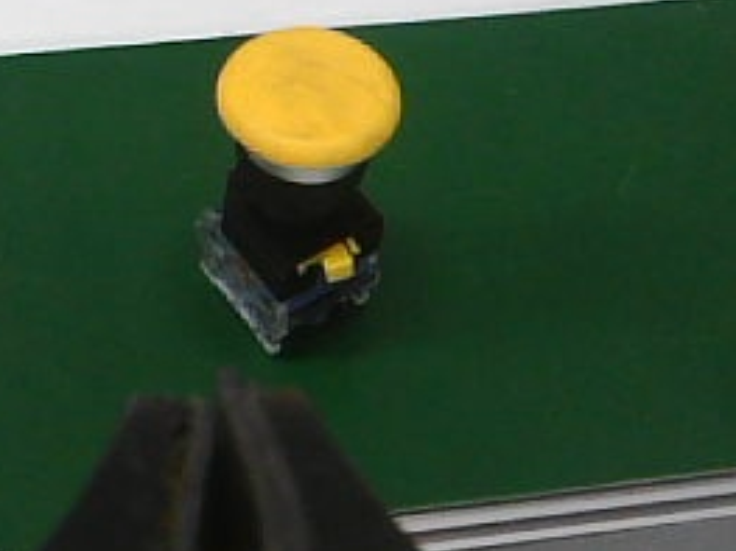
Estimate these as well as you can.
Q: In this picture, how far from the camera is the surface at (695,264)? Roughly is fine. Tell me briefly.
A: Around 36 cm.
Q: how far apart the surface at (723,462) and the surface at (656,62)
Roughly is fine. Tell me briefly.
A: Estimated: 12 cm.
Q: Tell me the distance from the viewpoint to the surface at (723,462). Roughly is fine. Tell me briefly.
A: It's roughly 33 cm from the lens.
Q: Find the distance between the surface at (695,264) and the surface at (118,155). Roughly is fine. Tell me briefly.
A: About 15 cm.
Q: I'd like the distance from the camera to the surface at (295,365). Roughly is fine. Tell me briefly.
A: Close to 33 cm.
Q: What depth would a depth sensor at the camera report for the surface at (656,62)? Roughly is fine. Tell me briefly.
A: 40 cm, roughly.
Q: More than 50 cm between the camera and the surface at (135,225)?
A: Nope.
Q: In this image, is the surface at (118,155) over 81 cm away from the camera?
A: Nope.
